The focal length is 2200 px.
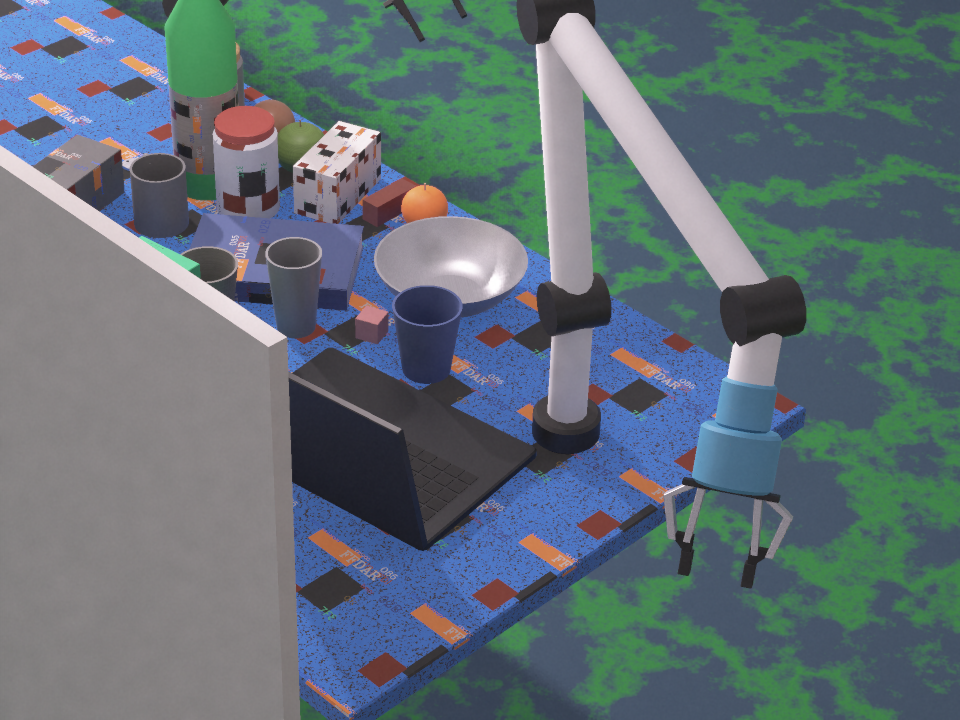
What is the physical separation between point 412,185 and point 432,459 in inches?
21.08

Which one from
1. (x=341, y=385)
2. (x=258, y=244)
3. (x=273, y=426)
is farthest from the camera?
(x=258, y=244)

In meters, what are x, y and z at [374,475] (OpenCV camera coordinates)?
(-0.110, 0.120, 2.283)

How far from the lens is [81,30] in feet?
10.57

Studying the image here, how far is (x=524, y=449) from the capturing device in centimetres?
245.8

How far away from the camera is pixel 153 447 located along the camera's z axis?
6.573 ft

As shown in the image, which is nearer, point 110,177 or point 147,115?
point 110,177

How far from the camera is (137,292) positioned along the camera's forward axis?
190.3 cm

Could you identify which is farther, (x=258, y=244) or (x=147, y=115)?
(x=147, y=115)

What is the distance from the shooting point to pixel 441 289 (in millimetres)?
2563

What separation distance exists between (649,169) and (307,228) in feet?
2.30

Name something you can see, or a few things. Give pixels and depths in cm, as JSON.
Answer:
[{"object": "laptop", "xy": [376, 453], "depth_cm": 224.6}]

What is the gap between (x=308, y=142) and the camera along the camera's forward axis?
288.2 cm

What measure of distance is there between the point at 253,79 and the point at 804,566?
5.785 ft

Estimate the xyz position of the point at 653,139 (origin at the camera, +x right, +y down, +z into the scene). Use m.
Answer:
(0.173, -0.219, 2.184)

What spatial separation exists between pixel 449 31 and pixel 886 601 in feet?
6.22

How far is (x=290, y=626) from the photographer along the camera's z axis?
198.3cm

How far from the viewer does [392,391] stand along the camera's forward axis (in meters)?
2.54
